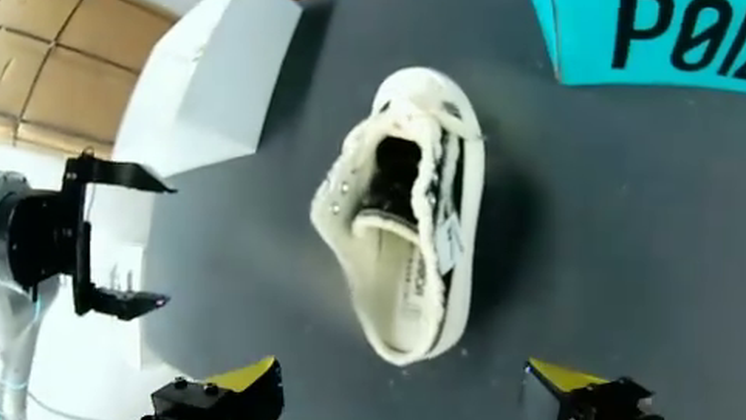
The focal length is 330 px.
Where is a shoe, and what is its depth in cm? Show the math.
Pixel: (395, 208)
Edge pixels: (311, 205), (476, 224)
Size in the image = sqrt((476 - 311)**2 + (224 - 205)**2) = 166 px
Physical size ~ 12.9 cm
Depth = focal length * physical size / size in the image = 330 * 12.9 / 166 = 25.6 cm
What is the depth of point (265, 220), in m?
0.39
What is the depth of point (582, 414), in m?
0.07
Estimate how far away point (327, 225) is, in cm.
23.6
